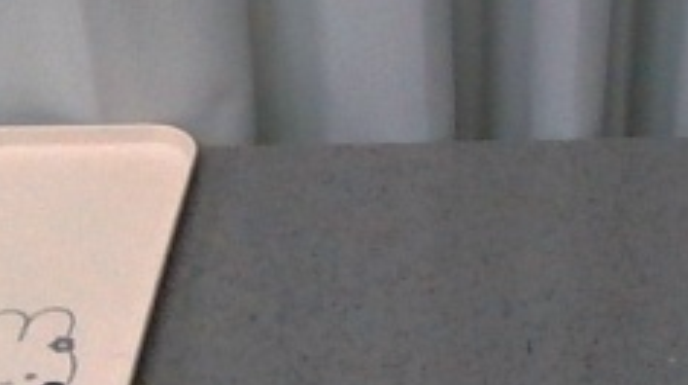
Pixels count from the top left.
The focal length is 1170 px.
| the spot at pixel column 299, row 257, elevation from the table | 0 millimetres |
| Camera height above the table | 355 millimetres |
